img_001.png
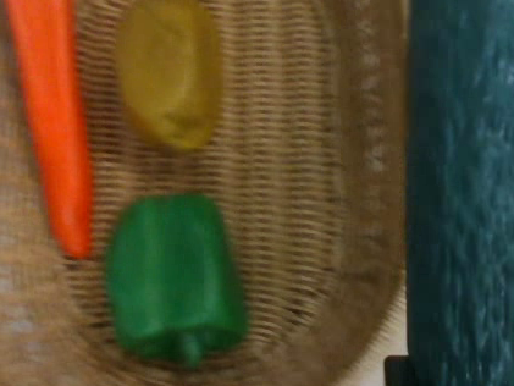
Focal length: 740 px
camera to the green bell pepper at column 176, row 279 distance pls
approx. 366 millimeters

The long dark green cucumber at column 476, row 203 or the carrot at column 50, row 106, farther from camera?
the carrot

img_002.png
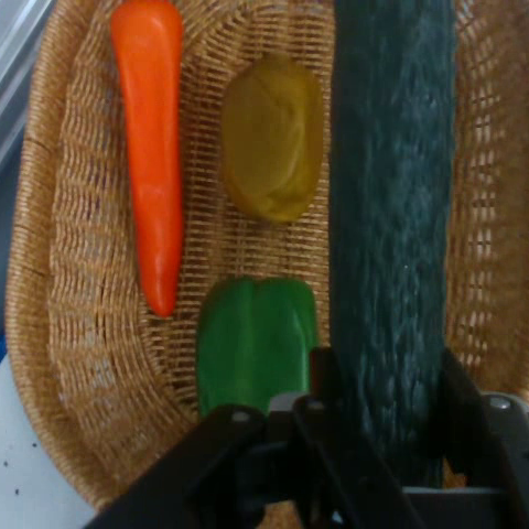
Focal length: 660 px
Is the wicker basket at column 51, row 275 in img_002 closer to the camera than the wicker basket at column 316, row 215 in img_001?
yes

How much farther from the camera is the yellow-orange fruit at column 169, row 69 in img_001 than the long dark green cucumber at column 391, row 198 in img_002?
249 millimeters

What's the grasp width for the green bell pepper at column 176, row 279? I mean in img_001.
approx. 65 millimeters

